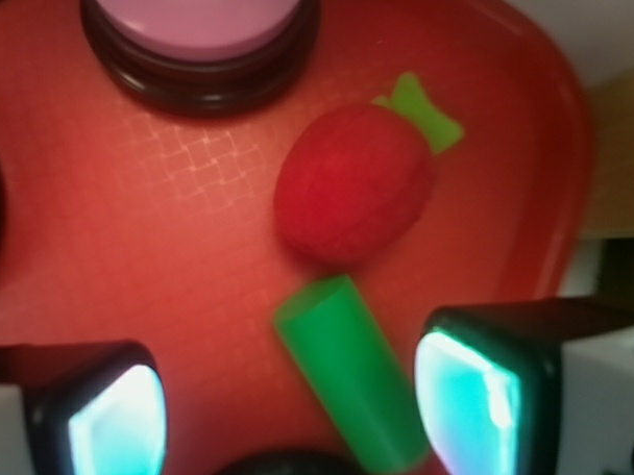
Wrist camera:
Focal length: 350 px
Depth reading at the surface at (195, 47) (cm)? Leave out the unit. 9.6
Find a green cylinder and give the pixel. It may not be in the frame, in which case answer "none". (352, 371)
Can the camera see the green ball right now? no
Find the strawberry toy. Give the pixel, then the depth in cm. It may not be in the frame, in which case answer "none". (354, 198), 9.4 cm
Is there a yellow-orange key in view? no
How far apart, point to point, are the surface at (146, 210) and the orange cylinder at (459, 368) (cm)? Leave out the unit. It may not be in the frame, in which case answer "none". none
